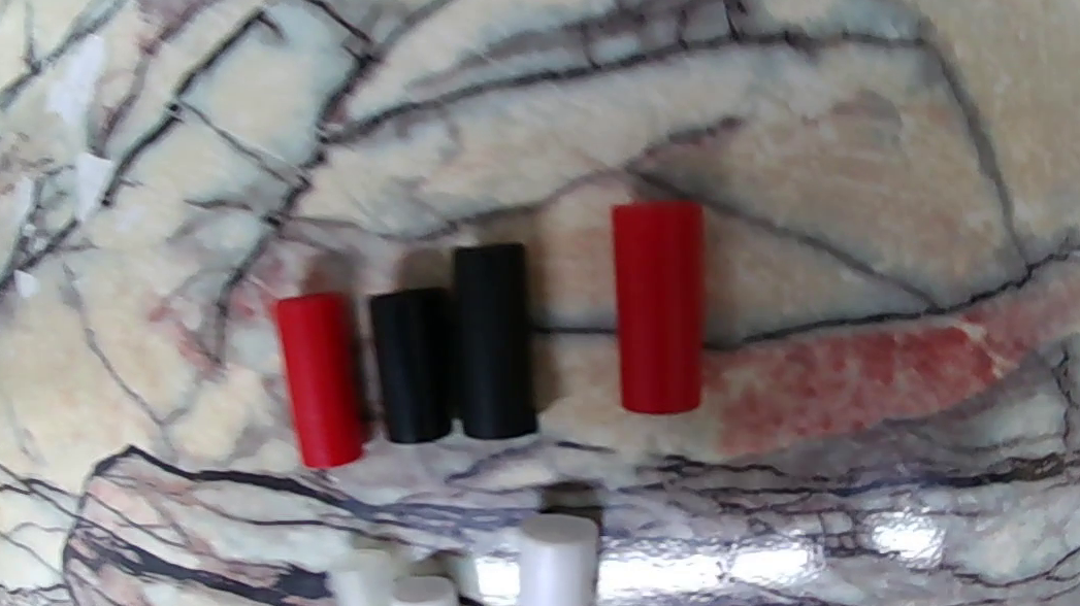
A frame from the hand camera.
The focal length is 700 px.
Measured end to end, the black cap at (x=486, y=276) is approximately 4 centimetres.
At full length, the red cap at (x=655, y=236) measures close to 4 centimetres.
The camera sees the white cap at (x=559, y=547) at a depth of 13 centimetres.
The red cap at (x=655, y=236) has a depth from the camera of 12 centimetres.
